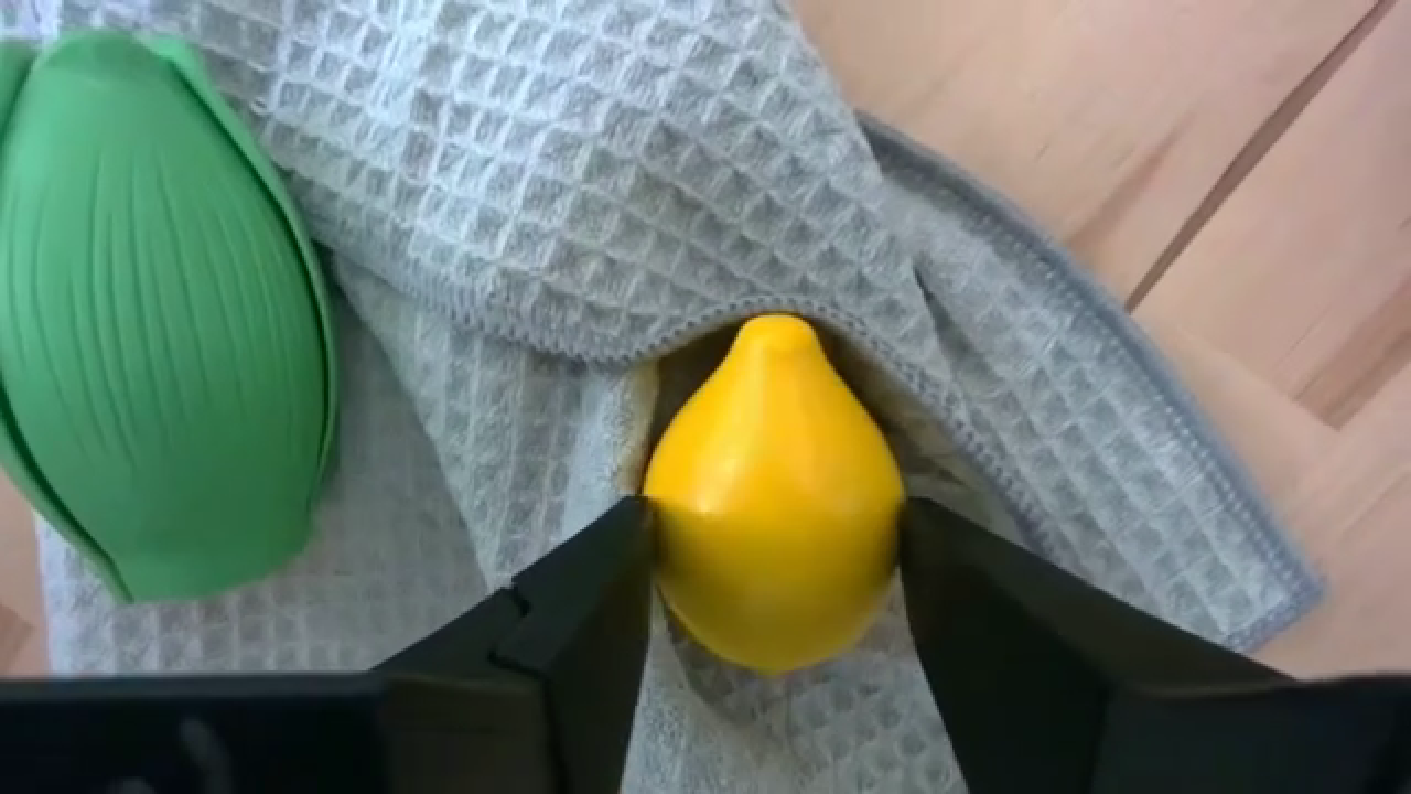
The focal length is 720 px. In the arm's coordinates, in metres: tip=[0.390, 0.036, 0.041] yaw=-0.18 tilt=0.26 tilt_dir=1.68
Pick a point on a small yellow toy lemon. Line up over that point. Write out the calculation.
Small yellow toy lemon: at (772, 488)
Where the gripper would land: (778, 527)
Error right in the image ≈ -0.001 m
Error up in the image ≈ 0.009 m
Image right, in the arm's axes = (cos(yaw), sin(yaw)) = (cos(-0.18), sin(-0.18)) = (0.984, -0.179)
Image up, in the arm's axes = (-sin(yaw), cos(yaw)) = (0.179, 0.984)
Move = error right * image right + error up * image up = -0.001 * (0.984, -0.179) + 0.009 * (0.179, 0.984) = (0.001, 0.009) m
New position = tip + move = (0.390, 0.036) + (0.001, 0.009) = (0.391, 0.045) m
Length of the move = sqrt(0.001^2 + 0.009^2) = 0.009 m
Lined up already (within 0.02 m)? 0.009 < 0.02, so yes
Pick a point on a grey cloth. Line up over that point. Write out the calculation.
Grey cloth: at (596, 179)
Where the gripper would land: (778, 527)
Error right in the image ≈ -0.027 m
Error up in the image ≈ 0.051 m
Image right, in the arm's axes = (cos(yaw), sin(yaw)) = (cos(-0.18), sin(-0.18)) = (0.984, -0.179)
Image up, in the arm's axes = (-sin(yaw), cos(yaw)) = (0.179, 0.984)
Move = error right * image right + error up * image up = -0.027 * (0.984, -0.179) + 0.051 * (0.179, 0.984) = (-0.017, 0.055) m
New position = tip + move = (0.390, 0.036) + (-0.017, 0.055) = (0.373, 0.091) m
Length of the move = sqrt((-0.017)^2 + 0.055^2) = 0.058 m
Lined up already (within 0.02 m)? 0.058 >= 0.02, so no
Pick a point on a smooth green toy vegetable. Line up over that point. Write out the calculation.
Smooth green toy vegetable: at (188, 234)
Where the gripper would land: (778, 527)
Error right in the image ≈ -0.086 m
Error up in the image ≈ 0.044 m
Image right, in the arm's axes = (cos(yaw), sin(yaw)) = (cos(-0.18), sin(-0.18)) = (0.984, -0.179)
Image up, in the arm's axes = (-sin(yaw), cos(yaw)) = (0.179, 0.984)
Move = error right * image right + error up * image up = -0.086 * (0.984, -0.179) + 0.044 * (0.179, 0.984) = (-0.077, 0.059) m
New position = tip + move = (0.390, 0.036) + (-0.077, 0.059) = (0.313, 0.095) m
Length of the move = sqrt((-0.077)^2 + 0.059^2) = 0.097 m
Lined up already (within 0.02 m)? 0.097 >= 0.02, so no
